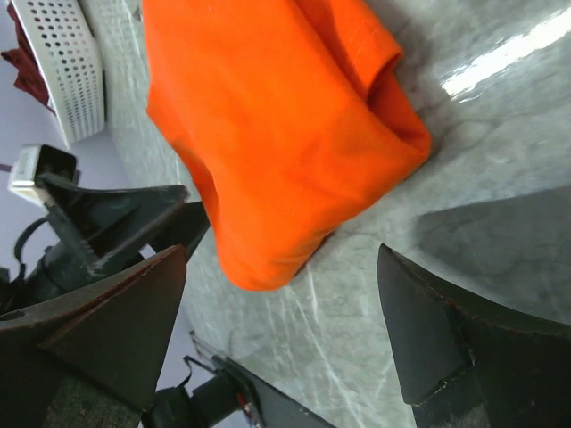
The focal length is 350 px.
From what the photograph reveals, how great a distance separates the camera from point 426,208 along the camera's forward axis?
13.9cm

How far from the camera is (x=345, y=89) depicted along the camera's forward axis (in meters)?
0.12

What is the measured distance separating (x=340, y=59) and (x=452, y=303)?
9.2 centimetres

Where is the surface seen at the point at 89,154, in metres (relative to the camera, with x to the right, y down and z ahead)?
(-0.458, -0.130, 0.785)

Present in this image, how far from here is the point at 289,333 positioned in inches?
12.21

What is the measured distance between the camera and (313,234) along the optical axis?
0.17 m

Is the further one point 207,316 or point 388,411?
point 207,316

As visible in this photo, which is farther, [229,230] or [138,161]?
[138,161]

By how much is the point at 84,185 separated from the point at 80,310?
0.81 m

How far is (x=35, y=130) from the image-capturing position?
30.00 inches

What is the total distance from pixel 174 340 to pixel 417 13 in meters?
0.85

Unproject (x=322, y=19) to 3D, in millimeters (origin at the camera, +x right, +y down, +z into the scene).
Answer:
(11, -72, 130)

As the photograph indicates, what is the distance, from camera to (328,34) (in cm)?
13.0

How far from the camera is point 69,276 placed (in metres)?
0.28

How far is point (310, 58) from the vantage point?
0.427ft

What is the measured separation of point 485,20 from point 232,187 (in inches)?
5.27

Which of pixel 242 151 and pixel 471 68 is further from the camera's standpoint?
pixel 242 151

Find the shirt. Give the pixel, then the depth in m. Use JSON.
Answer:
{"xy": [277, 134], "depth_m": 0.159}
